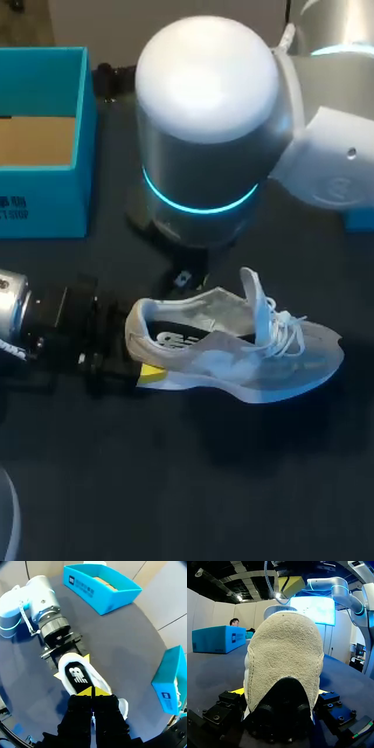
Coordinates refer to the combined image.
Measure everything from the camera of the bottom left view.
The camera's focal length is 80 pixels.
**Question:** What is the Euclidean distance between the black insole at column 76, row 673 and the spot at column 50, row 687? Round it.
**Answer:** Just about 12 centimeters.

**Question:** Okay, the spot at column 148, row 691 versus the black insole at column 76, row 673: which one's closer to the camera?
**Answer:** Should be the black insole at column 76, row 673.

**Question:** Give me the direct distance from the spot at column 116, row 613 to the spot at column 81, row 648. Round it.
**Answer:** That's roughly 28 centimeters.

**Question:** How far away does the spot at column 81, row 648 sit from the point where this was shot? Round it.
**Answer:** It's roughly 24 centimeters from the lens.

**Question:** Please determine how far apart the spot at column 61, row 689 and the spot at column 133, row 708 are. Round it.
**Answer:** I'd say 31 centimeters.

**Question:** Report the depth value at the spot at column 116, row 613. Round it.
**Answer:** The camera is 37 centimeters from the spot at column 116, row 613.

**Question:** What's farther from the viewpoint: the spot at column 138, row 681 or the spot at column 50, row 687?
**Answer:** the spot at column 138, row 681

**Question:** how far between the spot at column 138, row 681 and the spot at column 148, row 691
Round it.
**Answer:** Estimated: 10 centimeters.

